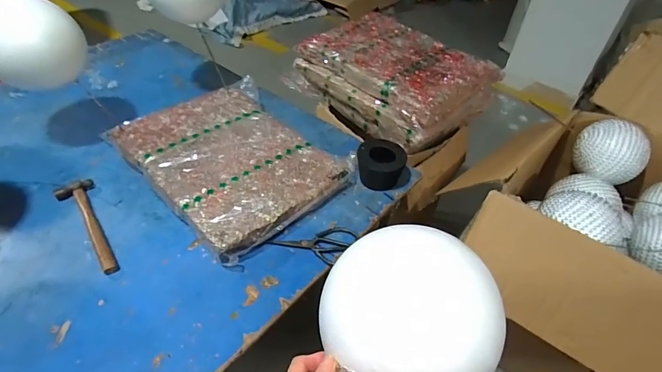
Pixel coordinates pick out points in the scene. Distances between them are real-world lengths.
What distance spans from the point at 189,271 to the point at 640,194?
4.538 ft

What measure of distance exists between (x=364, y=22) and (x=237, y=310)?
1094mm

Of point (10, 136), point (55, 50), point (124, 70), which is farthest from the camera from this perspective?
point (124, 70)

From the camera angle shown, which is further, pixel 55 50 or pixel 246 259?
pixel 55 50

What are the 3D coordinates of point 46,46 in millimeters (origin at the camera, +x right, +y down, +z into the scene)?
(-611, -300, 878)

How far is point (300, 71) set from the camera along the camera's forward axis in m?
1.346

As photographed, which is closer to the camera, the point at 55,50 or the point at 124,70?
the point at 55,50

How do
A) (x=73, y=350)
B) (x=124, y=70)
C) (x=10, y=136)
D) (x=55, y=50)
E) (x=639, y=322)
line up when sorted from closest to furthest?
(x=73, y=350) < (x=639, y=322) < (x=55, y=50) < (x=10, y=136) < (x=124, y=70)

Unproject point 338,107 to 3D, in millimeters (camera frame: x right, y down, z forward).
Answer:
(27, -258, 1297)

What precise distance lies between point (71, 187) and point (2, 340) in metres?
0.353

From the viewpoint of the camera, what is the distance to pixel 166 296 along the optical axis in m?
0.738

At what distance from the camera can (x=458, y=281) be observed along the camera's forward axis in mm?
363

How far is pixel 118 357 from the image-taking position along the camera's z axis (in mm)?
644

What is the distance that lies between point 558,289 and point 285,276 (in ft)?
2.037

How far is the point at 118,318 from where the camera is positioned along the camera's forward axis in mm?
698

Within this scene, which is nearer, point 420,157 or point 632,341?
point 632,341

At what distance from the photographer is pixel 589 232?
909 mm

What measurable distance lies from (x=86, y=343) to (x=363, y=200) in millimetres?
599

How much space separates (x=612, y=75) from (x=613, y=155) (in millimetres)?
313

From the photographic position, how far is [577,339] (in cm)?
83.3

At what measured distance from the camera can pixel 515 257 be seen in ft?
2.988

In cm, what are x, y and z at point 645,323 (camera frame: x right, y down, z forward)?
(66.9, 29.2, 79.3)

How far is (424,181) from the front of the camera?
117.1 cm
